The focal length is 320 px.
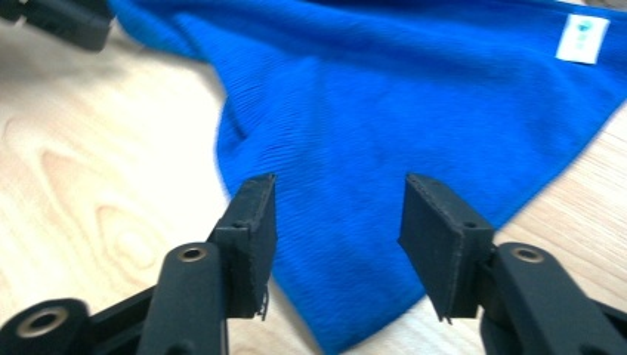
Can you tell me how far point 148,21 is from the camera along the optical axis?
0.713 feet

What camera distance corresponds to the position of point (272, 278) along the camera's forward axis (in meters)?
0.126

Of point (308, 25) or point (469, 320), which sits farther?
point (308, 25)

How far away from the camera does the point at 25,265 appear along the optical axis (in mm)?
142

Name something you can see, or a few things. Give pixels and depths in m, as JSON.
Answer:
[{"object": "label", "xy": [581, 39], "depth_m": 0.210}, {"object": "cloth", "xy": [385, 111], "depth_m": 0.188}]

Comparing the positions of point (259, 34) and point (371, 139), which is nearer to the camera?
point (371, 139)

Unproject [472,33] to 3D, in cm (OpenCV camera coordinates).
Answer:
(11.0, -9.9, 22.0)

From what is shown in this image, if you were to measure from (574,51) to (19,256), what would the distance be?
1.086 feet

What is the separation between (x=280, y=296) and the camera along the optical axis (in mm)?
119

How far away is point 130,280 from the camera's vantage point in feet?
0.453

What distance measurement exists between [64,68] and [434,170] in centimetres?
25.3

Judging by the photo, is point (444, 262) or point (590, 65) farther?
point (590, 65)

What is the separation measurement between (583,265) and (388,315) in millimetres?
96

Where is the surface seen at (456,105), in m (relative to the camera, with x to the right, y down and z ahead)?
(0.085, -0.042, 0.190)

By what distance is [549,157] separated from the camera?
0.170 meters

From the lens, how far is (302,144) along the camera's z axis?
0.555ft

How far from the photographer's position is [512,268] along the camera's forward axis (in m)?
0.061

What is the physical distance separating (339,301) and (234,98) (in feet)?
0.428
